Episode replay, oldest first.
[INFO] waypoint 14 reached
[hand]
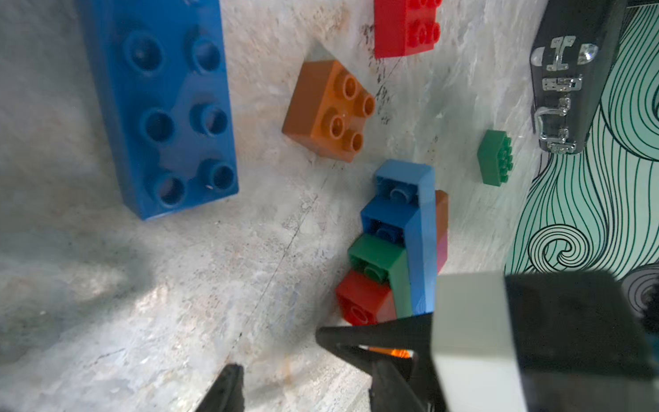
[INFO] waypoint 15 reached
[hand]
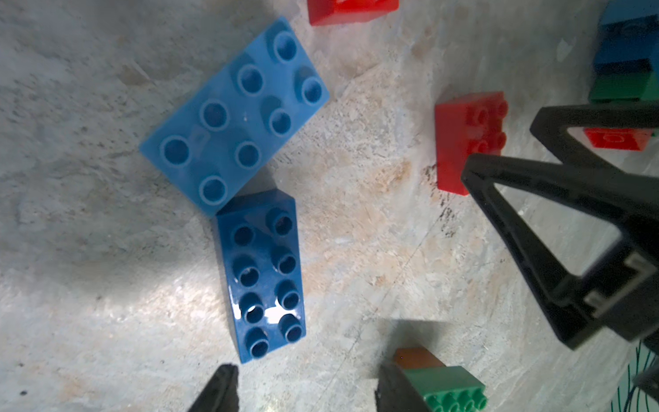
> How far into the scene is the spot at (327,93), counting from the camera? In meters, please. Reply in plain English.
Around 0.115 m.
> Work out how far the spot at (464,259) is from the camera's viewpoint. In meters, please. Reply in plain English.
Approximately 0.225 m.
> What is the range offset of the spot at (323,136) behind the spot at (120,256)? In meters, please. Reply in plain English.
By about 0.034 m.
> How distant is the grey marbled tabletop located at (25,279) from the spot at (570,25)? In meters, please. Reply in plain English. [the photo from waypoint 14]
I'd say 0.546 m.
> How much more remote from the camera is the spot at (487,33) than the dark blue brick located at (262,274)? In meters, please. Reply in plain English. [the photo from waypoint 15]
It's 0.062 m farther away.
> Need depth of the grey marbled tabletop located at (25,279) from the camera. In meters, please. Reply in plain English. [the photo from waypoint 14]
Roughly 0.077 m from the viewpoint.
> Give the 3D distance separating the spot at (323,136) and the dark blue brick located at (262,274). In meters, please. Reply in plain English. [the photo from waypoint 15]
~0.065 m
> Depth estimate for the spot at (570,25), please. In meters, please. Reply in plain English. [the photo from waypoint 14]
Roughly 0.393 m from the viewpoint.
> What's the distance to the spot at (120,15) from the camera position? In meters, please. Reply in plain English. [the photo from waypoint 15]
The camera is 0.091 m from the spot at (120,15).
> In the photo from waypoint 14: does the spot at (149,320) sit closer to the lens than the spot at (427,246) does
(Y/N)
Y.
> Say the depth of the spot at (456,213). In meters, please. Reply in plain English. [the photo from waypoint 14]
0.348 m.
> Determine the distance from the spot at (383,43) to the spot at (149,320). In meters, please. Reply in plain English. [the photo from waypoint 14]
0.168 m
